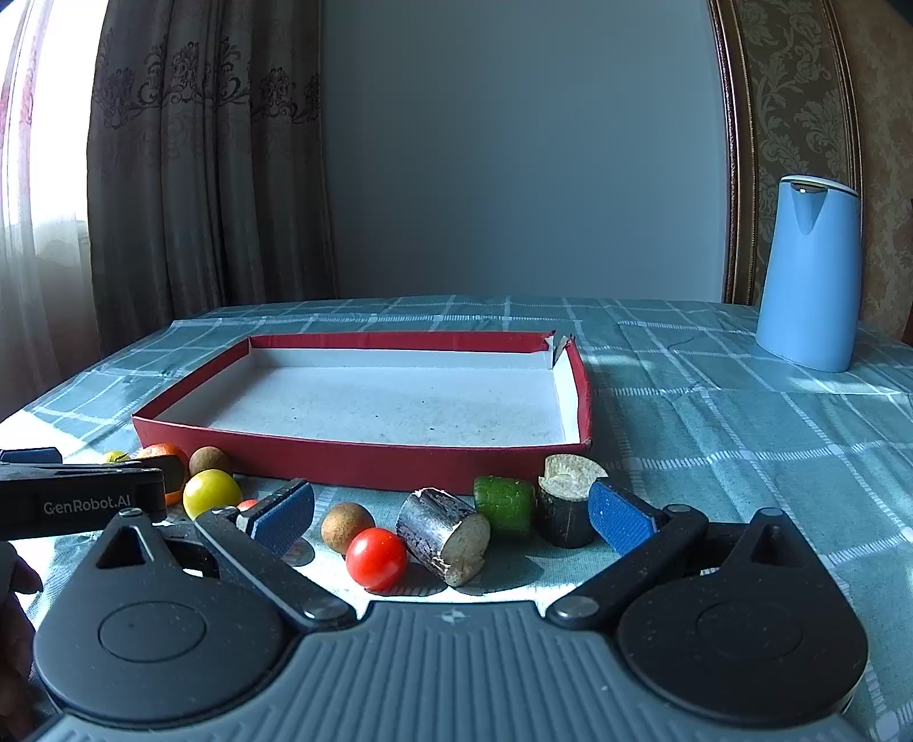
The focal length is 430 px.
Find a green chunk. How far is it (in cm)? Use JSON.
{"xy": [505, 505], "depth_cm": 18.7}
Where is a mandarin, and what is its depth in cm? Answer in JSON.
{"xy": [169, 448], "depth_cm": 22.4}
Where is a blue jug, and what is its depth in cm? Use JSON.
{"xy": [808, 280], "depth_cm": 35.6}
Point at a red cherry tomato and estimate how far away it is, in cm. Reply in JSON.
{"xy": [375, 558], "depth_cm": 16.4}
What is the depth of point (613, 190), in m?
0.997
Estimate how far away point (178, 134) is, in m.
0.712
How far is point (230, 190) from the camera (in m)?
0.929
